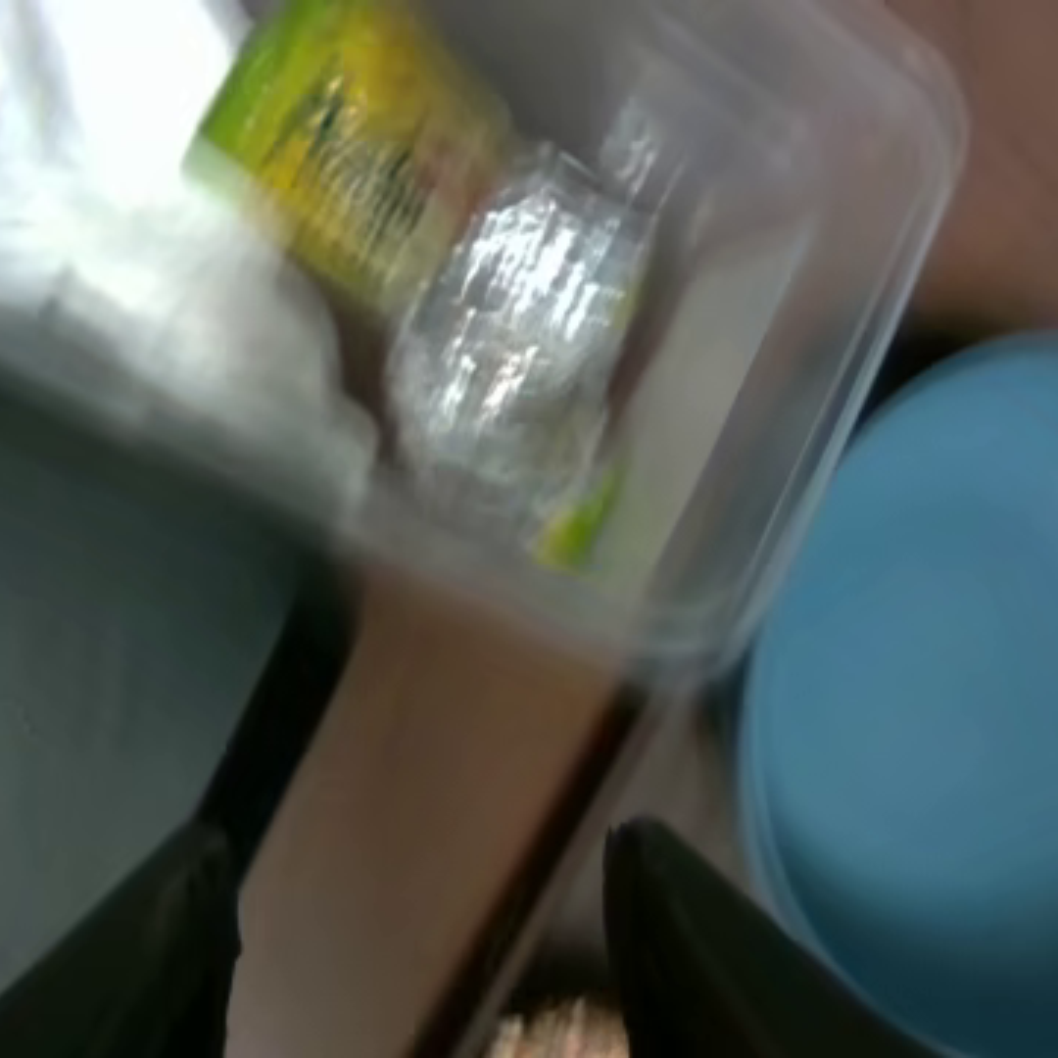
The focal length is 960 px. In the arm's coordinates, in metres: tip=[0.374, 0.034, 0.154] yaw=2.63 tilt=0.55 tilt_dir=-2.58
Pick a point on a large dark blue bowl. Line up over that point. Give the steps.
Large dark blue bowl: at (1044, 680)
Where the gripper would land: (242, 672)
Offset right in the image ≈ 0.259 m
Offset up in the image ≈ -0.007 m
Image right, in the arm's axes = (cos(yaw), sin(yaw)) = (cos(2.63), sin(2.63)) = (-0.872, 0.490)
Image up, in the arm's axes = (-sin(yaw), cos(yaw)) = (-0.490, -0.872)
Move = offset right × image right + offset up × image up = 0.259 × (-0.872, 0.490) + (-0.007) × (-0.490, -0.872) = (-0.222, 0.133) m
Goal = tip + move = (0.374, 0.034) + (-0.222, 0.133) = (0.152, 0.167) m
Distance to move = √((-0.222)² + 0.133²) = 0.259 m
Already lined up (within 0.02 m)? 0.259 ≥ 0.02, so no
